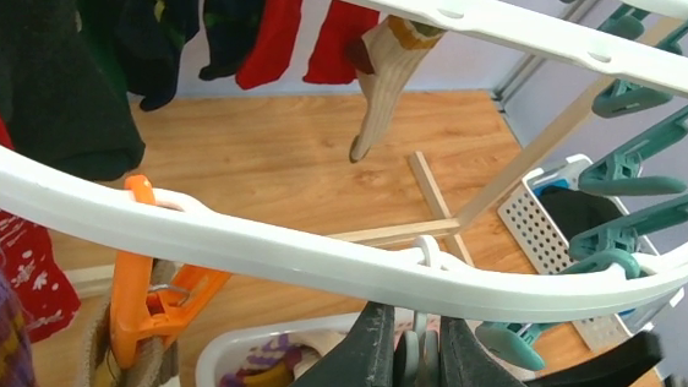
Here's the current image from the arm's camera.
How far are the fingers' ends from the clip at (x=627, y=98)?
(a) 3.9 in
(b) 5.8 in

b

